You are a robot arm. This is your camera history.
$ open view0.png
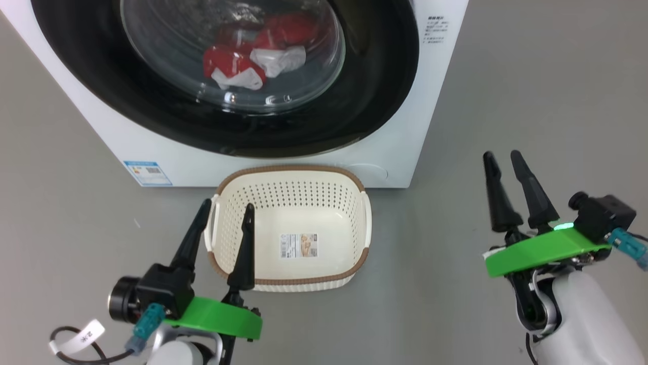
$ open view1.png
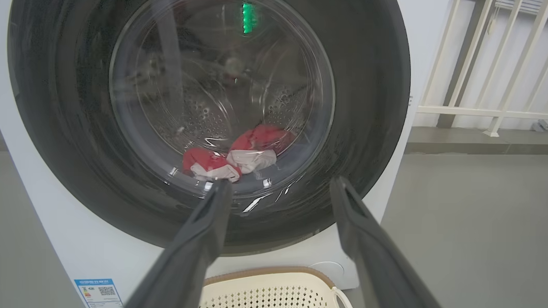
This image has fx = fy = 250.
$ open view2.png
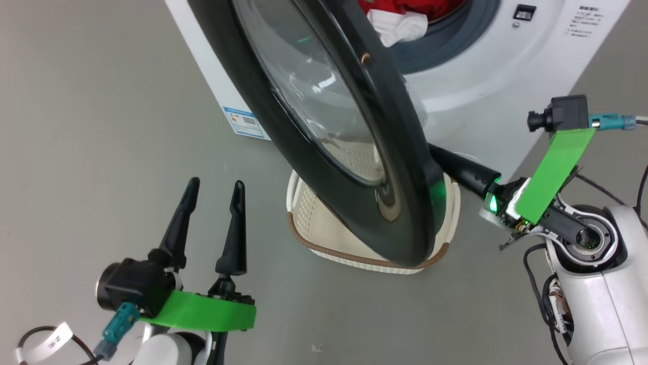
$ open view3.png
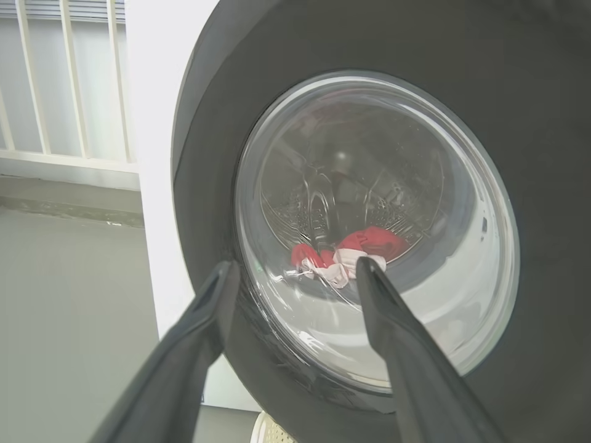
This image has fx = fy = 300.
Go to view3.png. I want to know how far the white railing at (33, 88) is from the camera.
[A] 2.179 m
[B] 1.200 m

B

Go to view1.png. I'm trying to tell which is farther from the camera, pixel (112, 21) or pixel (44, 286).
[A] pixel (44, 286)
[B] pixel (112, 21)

A

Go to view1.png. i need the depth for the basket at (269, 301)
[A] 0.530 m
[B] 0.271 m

A

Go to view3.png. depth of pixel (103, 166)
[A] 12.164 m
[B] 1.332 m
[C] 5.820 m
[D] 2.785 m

B

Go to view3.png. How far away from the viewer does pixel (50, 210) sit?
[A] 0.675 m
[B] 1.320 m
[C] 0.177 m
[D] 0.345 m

B

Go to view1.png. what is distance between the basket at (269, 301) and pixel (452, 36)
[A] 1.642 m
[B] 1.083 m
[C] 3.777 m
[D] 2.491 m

A

